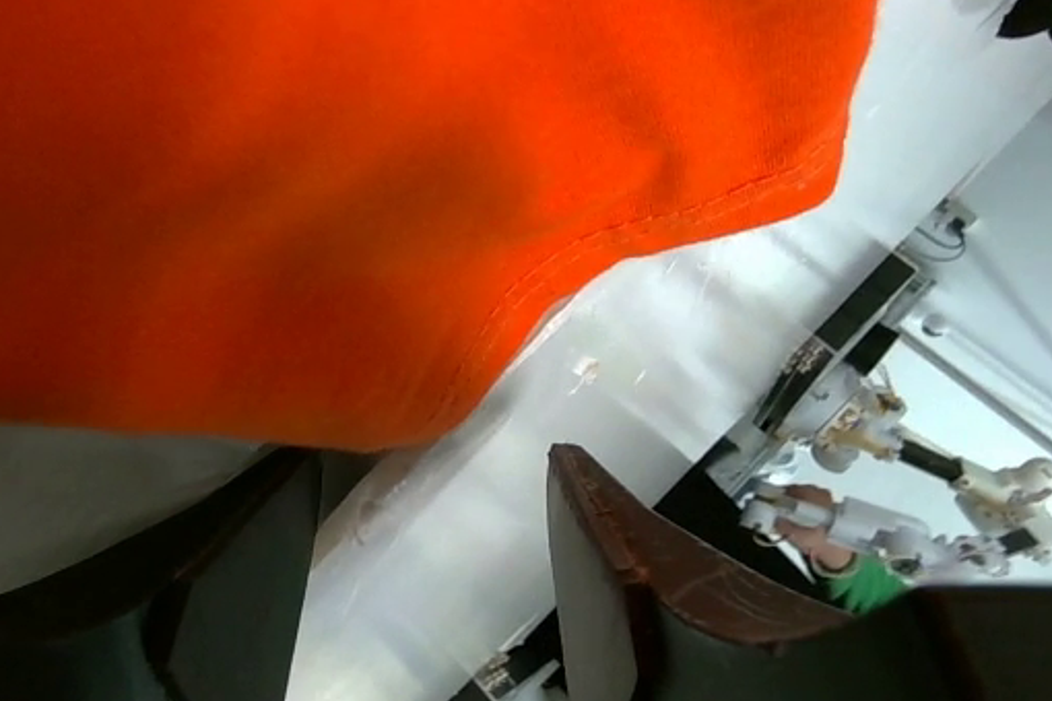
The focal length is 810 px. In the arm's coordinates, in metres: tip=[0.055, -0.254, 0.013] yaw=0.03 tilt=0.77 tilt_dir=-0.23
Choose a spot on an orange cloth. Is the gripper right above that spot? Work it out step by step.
Orange cloth: at (209, 149)
Where the gripper would land: (418, 450)
Error right in the image ~ -0.017 m
Error up in the image ~ 0.090 m
Image right, in the arm's axes = (cos(yaw), sin(yaw)) = (cos(0.03), sin(0.03)) = (1.000, 0.030)
Image up, in the arm's axes = (-sin(yaw), cos(yaw)) = (-0.030, 1.000)
Move = error right * image right + error up * image up = -0.017 * (1.000, 0.030) + 0.090 * (-0.030, 1.000) = (-0.020, 0.089) m
New position = tip + move = (0.055, -0.254) + (-0.020, 0.089) = (0.035, -0.165) m
Length of the move = sqrt((-0.020)**2 + 0.089**2) = 0.091 m
Lined up (within 0.02 m)? 0.091 >= 0.02, so no
